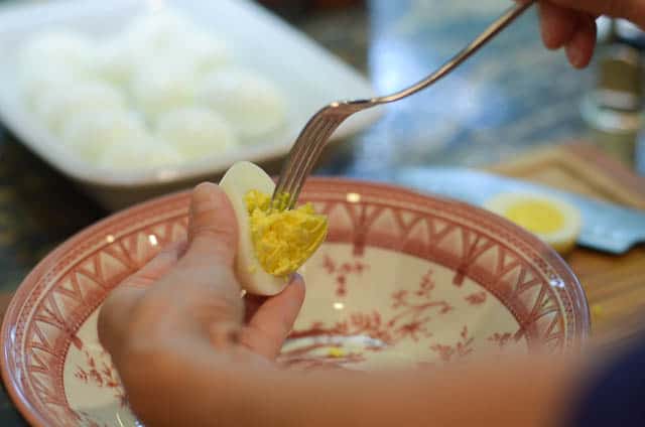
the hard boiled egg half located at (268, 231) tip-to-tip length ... 0.05 m
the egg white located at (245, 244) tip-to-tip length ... 0.05 m
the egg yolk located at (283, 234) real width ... 0.03 m
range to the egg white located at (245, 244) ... 0.57 m
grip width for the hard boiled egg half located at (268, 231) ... 0.04 m
